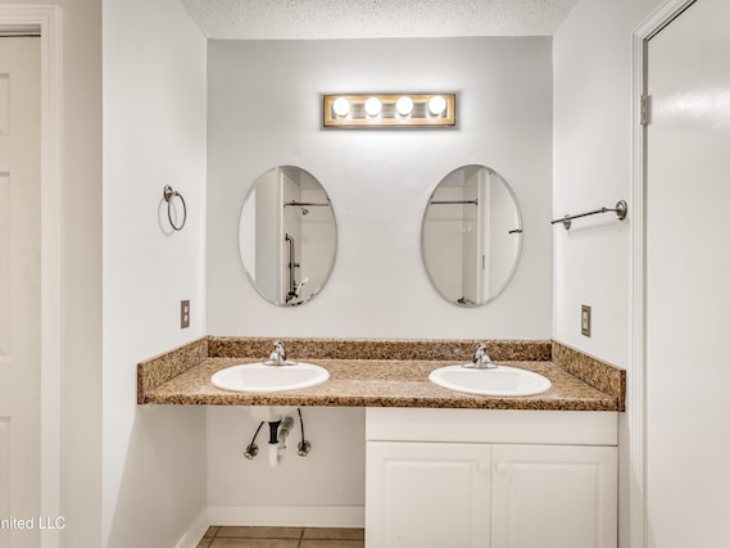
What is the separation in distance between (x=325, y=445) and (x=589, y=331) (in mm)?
1315

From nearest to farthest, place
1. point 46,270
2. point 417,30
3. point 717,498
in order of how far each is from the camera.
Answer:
1. point 717,498
2. point 46,270
3. point 417,30

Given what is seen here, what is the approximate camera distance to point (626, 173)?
147 centimetres

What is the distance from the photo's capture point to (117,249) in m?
1.41

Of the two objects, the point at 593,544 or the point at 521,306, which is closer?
the point at 593,544

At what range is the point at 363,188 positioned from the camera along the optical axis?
2156 mm

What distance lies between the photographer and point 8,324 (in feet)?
4.56

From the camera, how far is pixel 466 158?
2.13m

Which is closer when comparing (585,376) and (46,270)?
(46,270)

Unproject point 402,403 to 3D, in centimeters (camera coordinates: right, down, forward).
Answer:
(13, 46, 156)

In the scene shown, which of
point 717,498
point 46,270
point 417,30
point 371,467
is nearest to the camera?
point 717,498

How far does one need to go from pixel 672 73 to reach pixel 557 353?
121 cm

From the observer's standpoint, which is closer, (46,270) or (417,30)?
(46,270)

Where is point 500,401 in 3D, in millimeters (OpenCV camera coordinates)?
(472, 441, 1542)

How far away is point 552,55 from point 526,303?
1.18 m

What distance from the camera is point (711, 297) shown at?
1.12 metres

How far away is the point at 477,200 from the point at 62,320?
5.67 ft

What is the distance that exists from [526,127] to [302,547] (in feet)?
7.24

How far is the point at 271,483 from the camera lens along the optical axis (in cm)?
218

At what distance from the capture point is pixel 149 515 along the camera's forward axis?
1613mm

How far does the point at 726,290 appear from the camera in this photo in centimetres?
108

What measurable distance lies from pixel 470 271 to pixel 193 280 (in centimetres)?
130

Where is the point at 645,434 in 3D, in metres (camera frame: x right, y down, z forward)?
(0.89, 0.51, 1.41)
